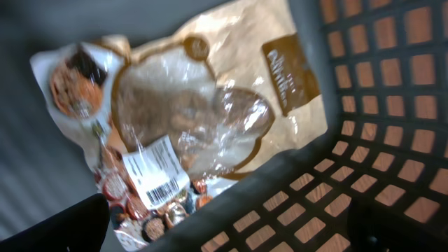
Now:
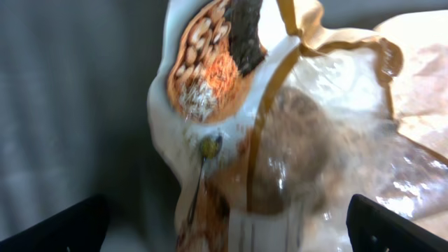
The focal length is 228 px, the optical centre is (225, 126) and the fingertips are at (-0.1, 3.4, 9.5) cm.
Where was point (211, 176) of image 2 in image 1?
[106, 142]
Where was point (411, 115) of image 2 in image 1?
[225, 72]
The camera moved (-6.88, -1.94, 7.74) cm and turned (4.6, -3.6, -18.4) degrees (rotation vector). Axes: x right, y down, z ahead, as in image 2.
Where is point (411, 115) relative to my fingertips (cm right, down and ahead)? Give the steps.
In image 1: (225, 72)
Lens distortion: small
With the camera's turn undone = (225, 72) rotated by (-4.6, 3.6, 18.4) degrees = (253, 96)
Shift in x = 253 - 411 = -158 px
Pixels from centre = 253 - 225 = 28 px
Depth = (focal length * move right - pixels from centre * move ahead) / shift = (228 * (-6.88) - 28 * 7.74) / (-158) = (-1568.64 - 216.72) / (-158) = -1785.36 / (-158) = 11.3 cm
Right of the camera: about 9.4 cm
Down from the camera: about -0.6 cm
Offset = (right, down, depth) - fingertips = (9.4, -0.6, 11.3) - (-0.1, 3.4, 9.5) = (9.5, -4.0, 1.8) cm
Would the fingertips close on that exact spot? no
